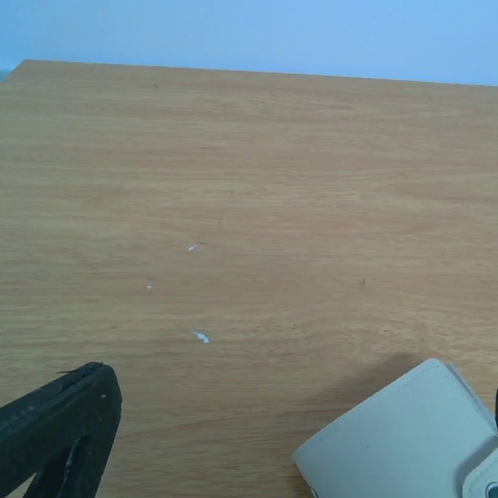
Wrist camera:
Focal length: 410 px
need to line the fingers up with the card holder located at column 414, row 441, which way, left or right?
Answer: right
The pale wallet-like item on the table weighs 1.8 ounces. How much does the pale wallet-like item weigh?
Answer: The pale wallet-like item weighs 1.8 ounces.
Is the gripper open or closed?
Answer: The gripper is open.
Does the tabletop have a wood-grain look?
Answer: Yes, it does.
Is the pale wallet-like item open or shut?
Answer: Shut
